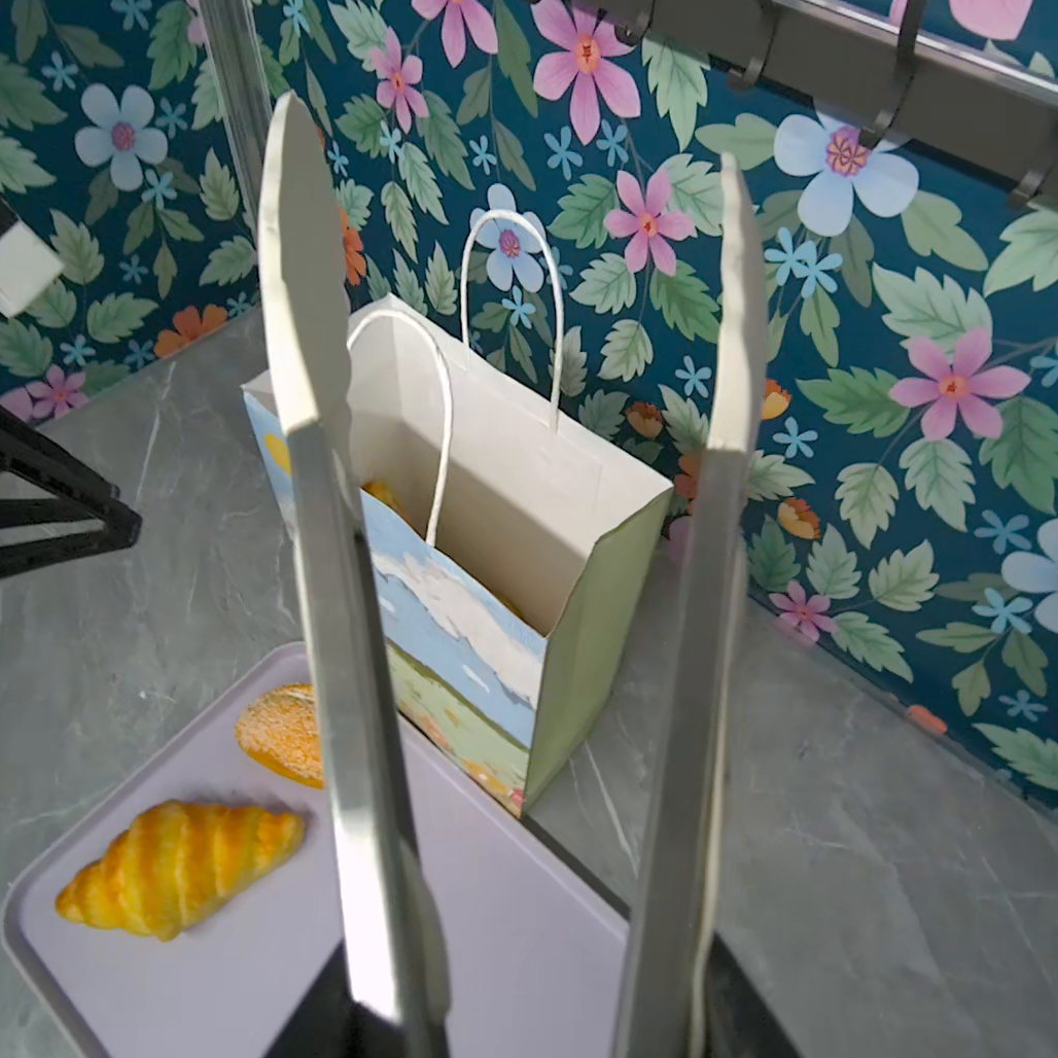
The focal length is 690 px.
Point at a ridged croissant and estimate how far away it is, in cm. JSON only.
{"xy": [186, 854], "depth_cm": 44.7}
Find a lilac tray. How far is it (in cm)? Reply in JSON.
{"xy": [173, 1013], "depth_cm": 43.8}
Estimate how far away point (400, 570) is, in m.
0.36
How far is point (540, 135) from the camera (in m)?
0.54
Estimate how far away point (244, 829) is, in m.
0.47
